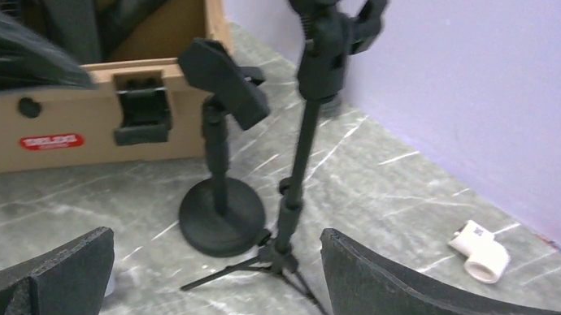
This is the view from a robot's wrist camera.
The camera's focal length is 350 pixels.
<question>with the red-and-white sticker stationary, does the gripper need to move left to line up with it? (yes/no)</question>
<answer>Yes.</answer>
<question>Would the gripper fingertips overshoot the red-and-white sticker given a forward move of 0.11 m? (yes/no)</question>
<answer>No.</answer>
